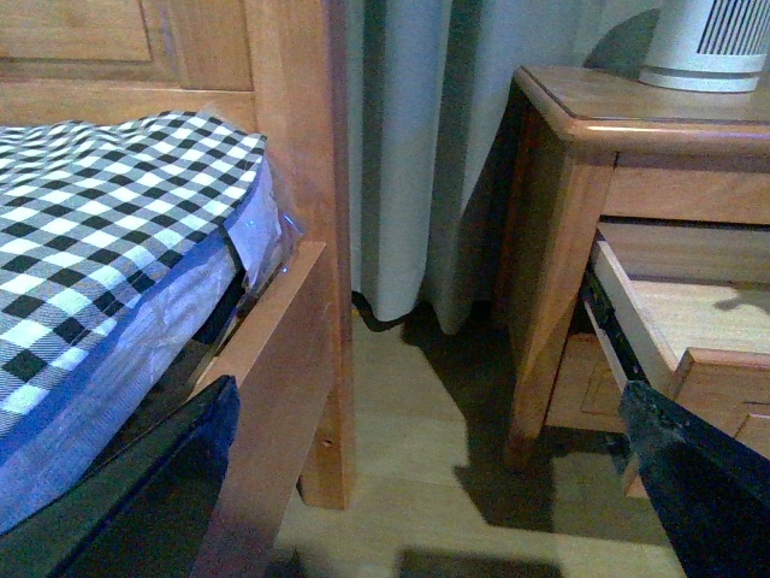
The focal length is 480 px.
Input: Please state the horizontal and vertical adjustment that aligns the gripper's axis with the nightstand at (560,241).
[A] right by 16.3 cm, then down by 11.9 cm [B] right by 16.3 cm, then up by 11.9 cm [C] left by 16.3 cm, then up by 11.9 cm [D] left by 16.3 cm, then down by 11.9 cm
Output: A
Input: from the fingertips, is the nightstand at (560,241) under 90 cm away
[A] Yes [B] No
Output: A
